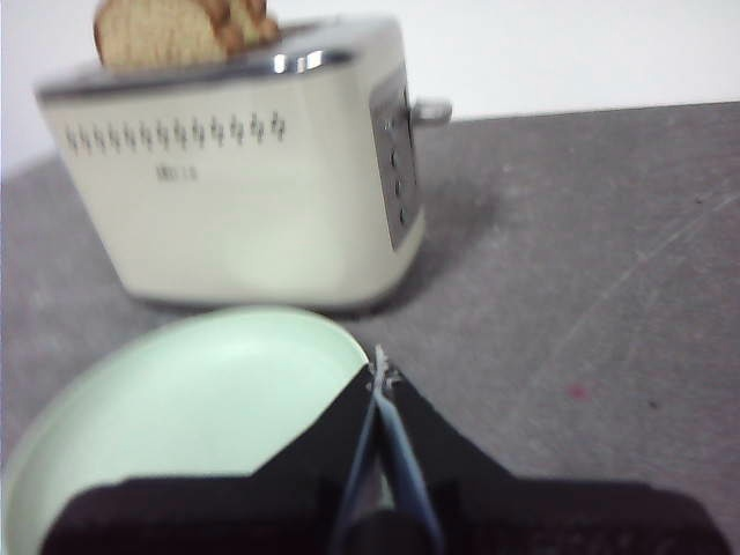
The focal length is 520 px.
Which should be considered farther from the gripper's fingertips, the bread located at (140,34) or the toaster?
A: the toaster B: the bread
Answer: B
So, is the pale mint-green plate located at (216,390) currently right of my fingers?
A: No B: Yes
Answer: A
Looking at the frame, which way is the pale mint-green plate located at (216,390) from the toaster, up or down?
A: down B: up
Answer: A
